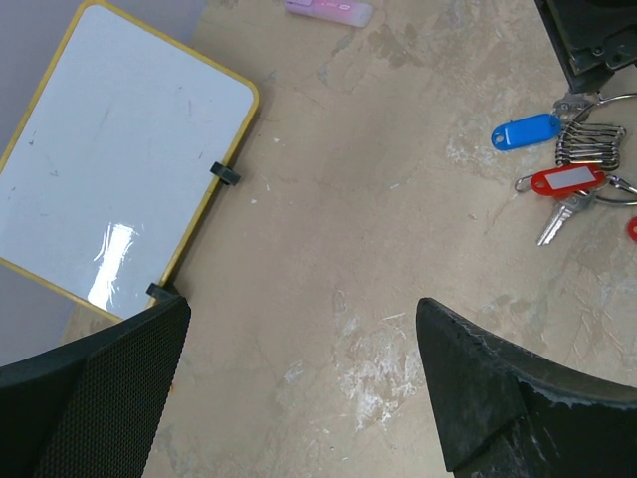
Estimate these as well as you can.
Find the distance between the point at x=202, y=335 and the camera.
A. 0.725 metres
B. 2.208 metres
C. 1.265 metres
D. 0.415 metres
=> D
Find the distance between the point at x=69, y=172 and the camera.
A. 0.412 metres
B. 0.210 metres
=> A
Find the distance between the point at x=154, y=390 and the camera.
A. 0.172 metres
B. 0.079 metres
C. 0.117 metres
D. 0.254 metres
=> C
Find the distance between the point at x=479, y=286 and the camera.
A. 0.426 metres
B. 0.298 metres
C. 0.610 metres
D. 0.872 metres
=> B
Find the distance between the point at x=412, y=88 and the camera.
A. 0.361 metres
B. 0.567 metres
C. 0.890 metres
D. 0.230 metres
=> A
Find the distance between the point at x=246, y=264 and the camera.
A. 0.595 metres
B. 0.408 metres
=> B
